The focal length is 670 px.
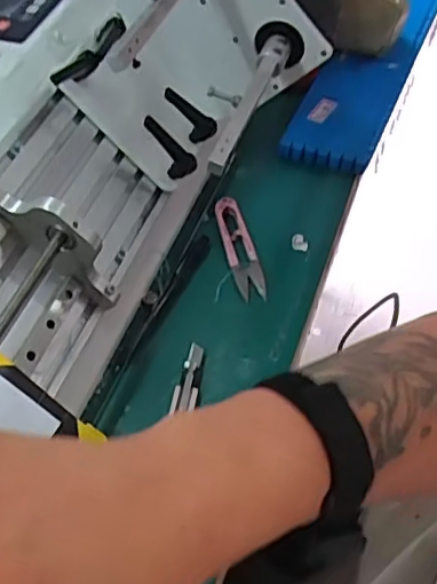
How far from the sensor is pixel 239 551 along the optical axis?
259 millimetres

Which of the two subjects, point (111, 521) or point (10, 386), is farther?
point (10, 386)

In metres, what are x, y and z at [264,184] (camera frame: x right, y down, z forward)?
(0.039, -0.091, 0.581)

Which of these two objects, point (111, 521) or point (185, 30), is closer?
point (111, 521)

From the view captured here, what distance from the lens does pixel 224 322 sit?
0.49 m

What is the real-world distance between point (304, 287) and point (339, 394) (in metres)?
0.22

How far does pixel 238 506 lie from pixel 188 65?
1.190 ft

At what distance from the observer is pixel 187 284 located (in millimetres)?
511

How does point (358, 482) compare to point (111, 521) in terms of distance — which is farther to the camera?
point (358, 482)

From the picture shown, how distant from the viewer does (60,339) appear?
411mm

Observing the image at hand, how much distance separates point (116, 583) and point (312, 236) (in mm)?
368

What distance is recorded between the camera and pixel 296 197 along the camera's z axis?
1.882 feet

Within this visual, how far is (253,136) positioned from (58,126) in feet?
0.69

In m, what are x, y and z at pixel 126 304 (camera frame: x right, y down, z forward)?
(-0.068, 0.009, 0.494)

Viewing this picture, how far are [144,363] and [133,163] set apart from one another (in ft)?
0.49

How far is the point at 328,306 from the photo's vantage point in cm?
149.4

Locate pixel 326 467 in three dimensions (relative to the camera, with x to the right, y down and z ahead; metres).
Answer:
(0.045, 0.074, 0.284)

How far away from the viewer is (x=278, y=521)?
270 mm

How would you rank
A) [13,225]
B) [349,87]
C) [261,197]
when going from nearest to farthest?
[13,225]
[261,197]
[349,87]

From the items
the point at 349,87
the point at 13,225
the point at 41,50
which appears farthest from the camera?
the point at 349,87

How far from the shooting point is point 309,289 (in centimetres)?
51.9

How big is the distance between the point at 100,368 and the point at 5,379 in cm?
12.2

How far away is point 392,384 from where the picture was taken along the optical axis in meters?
0.32
